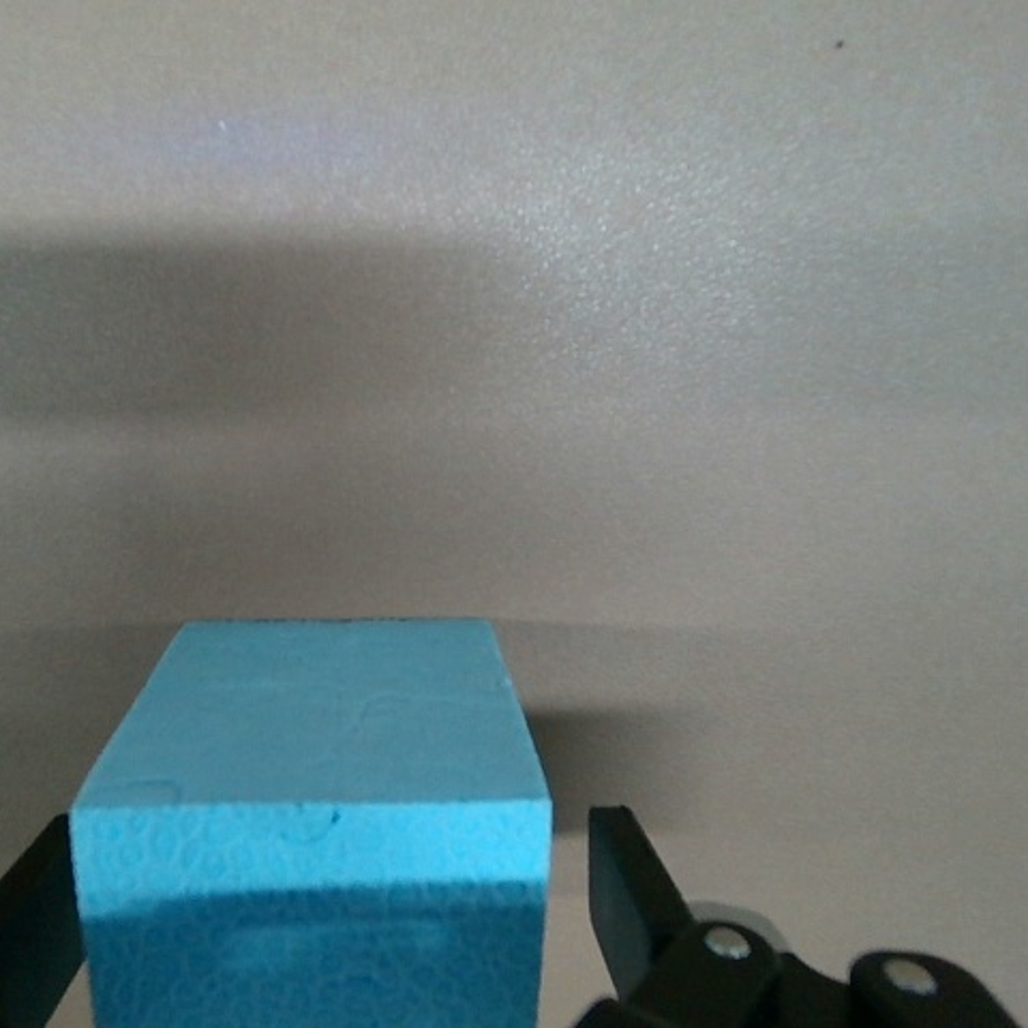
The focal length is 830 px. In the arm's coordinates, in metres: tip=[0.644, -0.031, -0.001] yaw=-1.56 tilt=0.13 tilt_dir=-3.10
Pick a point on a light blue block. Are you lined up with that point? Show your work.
Light blue block: at (313, 823)
Where the gripper would land: (347, 806)
Gap right in the image ≈ -0.001 m
Gap up in the image ≈ 0.038 m (measured parallel to the ground, though from here the point appears below the landing spot)
Image right, in the arm's axes = (cos(yaw), sin(yaw)) = (cos(-1.56), sin(-1.56)) = (0.011, -1.000)
Image up, in the arm's axes = (-sin(yaw), cos(yaw)) = (1.000, 0.011)
Move = gap right × image right + gap up × image up = -0.001 × (0.011, -1.000) + 0.038 × (1.000, 0.011) = (0.038, 0.001) m
New position = tip + move = (0.644, -0.031) + (0.038, 0.001) = (0.682, -0.030) m
Distance to move = √(0.038² + 0.001²) = 0.038 m
Lined up (within 0.02 m)? 0.038 ≥ 0.02, so no
